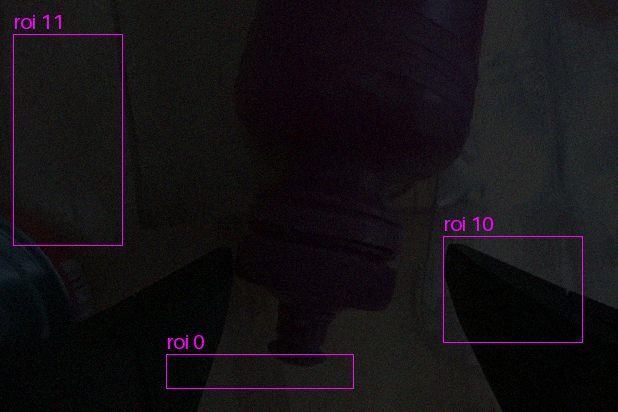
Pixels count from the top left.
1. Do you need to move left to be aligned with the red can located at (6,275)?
yep
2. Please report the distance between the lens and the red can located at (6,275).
Close to 92 mm.
